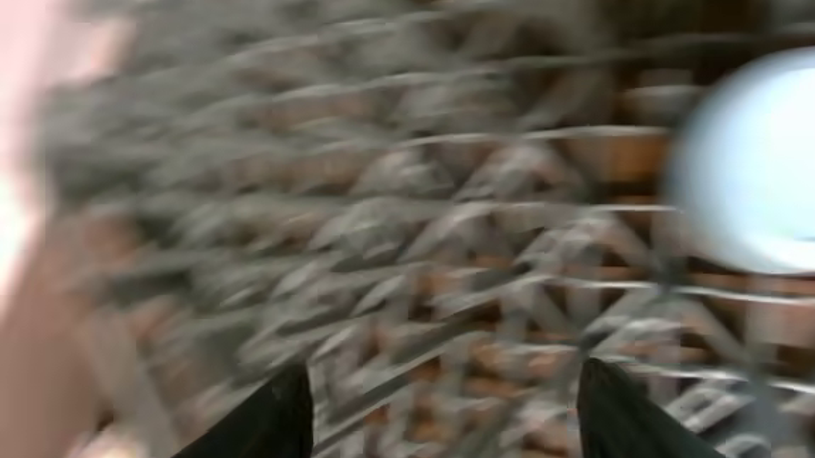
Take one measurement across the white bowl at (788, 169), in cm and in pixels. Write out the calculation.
True size ≈ 6.0 cm
Opposite edges: (787, 53), (787, 272)
Size in the image = 272 − 53 = 219 px
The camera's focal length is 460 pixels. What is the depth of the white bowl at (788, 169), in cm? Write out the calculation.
Distance from the camera = focal length × true size ÷ size in the image = 460 × 6.0 ÷ 219 = 12.6 cm
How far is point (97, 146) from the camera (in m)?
0.390
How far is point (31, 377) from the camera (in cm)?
57.5
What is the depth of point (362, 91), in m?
0.293
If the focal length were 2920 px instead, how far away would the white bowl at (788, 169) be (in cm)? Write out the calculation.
Distance from the camera = focal length × true size ÷ size in the image = 2920 × 6.0 ÷ 219 = 80.0 cm
